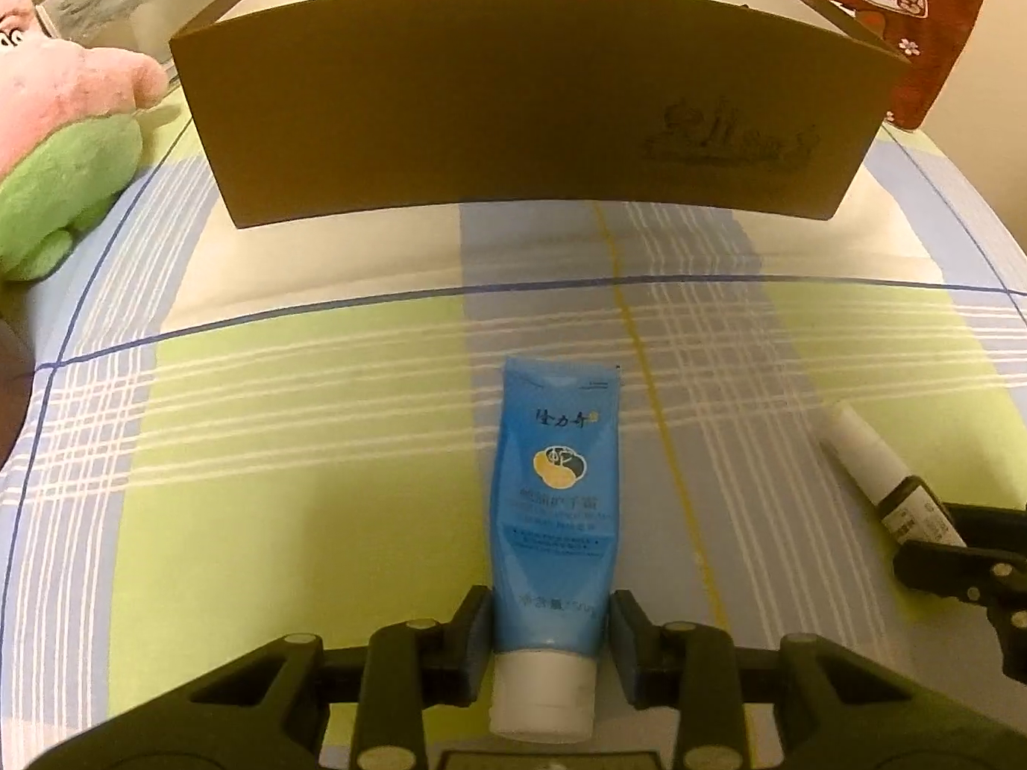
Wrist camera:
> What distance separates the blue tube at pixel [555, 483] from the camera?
around 16.4 cm
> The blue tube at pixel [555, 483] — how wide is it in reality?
around 3.5 cm
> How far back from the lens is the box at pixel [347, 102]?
around 19.0 cm
